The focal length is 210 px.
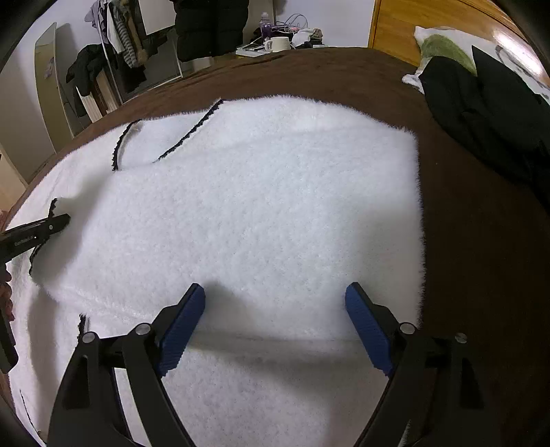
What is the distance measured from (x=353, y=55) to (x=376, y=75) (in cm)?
17.5

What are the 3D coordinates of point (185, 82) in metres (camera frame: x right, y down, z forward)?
(-0.189, -0.310, 0.342)

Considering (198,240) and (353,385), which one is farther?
(198,240)

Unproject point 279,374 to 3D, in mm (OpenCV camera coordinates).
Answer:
(4, 85, 101)

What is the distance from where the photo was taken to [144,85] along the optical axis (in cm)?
129.2

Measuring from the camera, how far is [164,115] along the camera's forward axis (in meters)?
0.268

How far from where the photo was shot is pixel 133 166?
203 millimetres

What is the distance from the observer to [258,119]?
0.644 feet

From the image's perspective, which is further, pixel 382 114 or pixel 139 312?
pixel 382 114

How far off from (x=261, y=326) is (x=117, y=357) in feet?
0.267

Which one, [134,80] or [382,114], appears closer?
[382,114]

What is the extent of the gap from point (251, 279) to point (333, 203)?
0.072 metres

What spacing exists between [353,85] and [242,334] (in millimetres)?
411

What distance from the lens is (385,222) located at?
0.126 meters

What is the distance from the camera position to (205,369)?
0.337 feet

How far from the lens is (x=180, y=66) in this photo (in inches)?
50.28

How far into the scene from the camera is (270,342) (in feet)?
0.359
